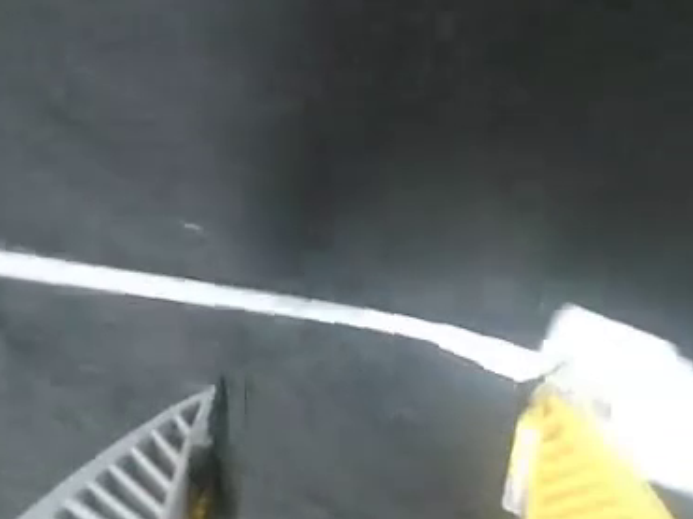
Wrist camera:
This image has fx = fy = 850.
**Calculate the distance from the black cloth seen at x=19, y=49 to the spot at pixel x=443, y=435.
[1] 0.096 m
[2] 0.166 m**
1

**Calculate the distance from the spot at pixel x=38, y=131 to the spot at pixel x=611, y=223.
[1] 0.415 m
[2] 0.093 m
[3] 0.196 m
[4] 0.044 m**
2

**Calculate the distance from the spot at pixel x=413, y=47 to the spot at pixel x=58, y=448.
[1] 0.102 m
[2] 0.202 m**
1

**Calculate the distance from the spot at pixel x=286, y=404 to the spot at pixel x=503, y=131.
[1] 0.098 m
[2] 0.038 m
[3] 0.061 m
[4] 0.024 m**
3

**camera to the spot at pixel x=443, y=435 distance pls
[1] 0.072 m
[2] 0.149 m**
2

